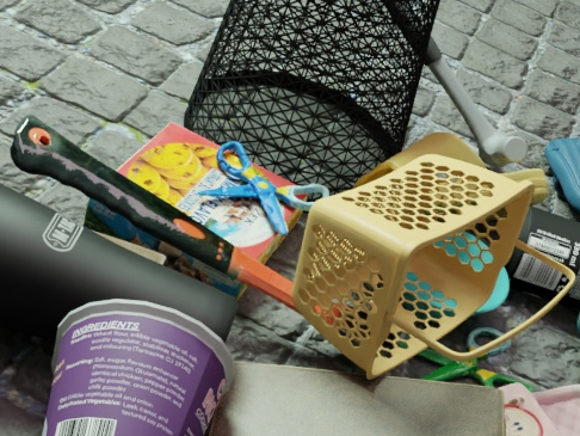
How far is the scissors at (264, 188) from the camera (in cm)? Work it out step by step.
Edge pixels: (223, 143), (327, 196)
Actual size across the line of sight ≈ 10.2 cm
Apparent size = √((327 − 223)² + (196 − 143)²) = 117 px
Focal length ≈ 1100 px
Distance = focal length × actual size ÷ apparent size = 1100 × 10.2 ÷ 117 = 95.9 cm
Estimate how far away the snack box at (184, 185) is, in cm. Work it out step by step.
Edge pixels: (118, 167), (279, 246)
Actual size across the line of sight ≈ 15.5 cm
Apparent size = √((279 − 118)² + (246 − 167)²) = 179 px
Distance = focal length × actual size ÷ apparent size = 1100 × 15.5 ÷ 179 = 95.3 cm
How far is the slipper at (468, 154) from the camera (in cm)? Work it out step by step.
Edge pixels: (360, 176), (548, 194)
Actual size across the line of sight ≈ 18.1 cm
Apparent size = √((548 − 360)² + (194 − 176)²) = 189 px
Distance = focal length × actual size ÷ apparent size = 1100 × 18.1 ÷ 189 = 105.3 cm
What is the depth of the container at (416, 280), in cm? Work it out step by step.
Edge pixels: (292, 300), (532, 195)
Actual size across the line of sight ≈ 20.1 cm
Apparent size = √((532 − 292)² + (300 − 195)²) = 262 px
Distance = focal length × actual size ÷ apparent size = 1100 × 20.1 ÷ 262 = 84.4 cm
